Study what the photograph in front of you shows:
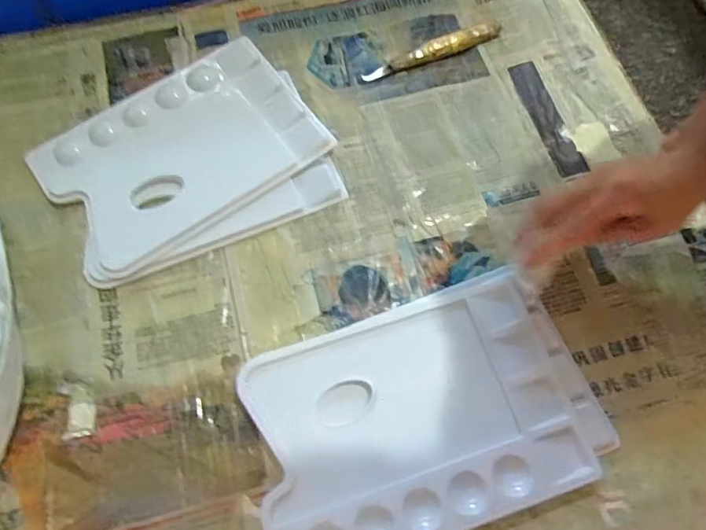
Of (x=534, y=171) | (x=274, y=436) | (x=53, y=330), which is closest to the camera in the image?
(x=274, y=436)

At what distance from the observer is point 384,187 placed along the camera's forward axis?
0.460 meters

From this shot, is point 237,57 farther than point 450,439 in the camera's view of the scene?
Yes

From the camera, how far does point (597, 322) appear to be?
1.364ft

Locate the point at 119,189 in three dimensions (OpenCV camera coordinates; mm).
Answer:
(-206, -67, 443)

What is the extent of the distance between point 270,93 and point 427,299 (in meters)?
0.247

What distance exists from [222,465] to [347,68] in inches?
15.18

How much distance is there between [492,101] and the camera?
0.498 m

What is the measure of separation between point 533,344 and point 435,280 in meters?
0.093

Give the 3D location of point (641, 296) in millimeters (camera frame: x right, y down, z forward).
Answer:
(243, 27, 424)

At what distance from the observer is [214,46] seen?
1.686 ft

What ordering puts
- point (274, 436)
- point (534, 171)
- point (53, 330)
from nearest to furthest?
1. point (274, 436)
2. point (53, 330)
3. point (534, 171)

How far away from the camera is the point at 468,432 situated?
0.369 meters

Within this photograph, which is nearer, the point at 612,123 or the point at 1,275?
the point at 1,275

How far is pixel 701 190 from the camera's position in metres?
0.360

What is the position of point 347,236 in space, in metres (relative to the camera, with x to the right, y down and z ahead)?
(-0.004, -0.025, 0.441)

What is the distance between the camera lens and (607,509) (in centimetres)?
36.2

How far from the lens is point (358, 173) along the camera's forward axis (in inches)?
18.35

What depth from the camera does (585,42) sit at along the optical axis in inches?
20.59

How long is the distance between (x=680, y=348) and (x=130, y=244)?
460mm

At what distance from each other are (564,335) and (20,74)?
570 millimetres

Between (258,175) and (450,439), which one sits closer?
(450,439)

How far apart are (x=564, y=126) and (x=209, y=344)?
0.386 meters
